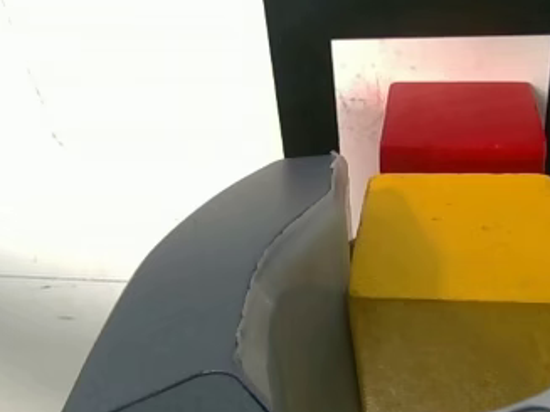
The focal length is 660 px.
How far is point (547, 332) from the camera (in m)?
0.111
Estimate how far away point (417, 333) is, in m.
0.116
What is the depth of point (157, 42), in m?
0.194
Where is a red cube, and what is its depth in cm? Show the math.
Location: (465, 126)
Edge pixels: (382, 126), (542, 126)
Size in the image = 542 - 382 = 160 px
Actual size ~ 4.0 cm
Depth = focal length * actual size / size in the image = 660 * 4.0 / 160 = 16.5 cm
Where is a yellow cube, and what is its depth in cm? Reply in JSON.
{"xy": [456, 291], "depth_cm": 11.2}
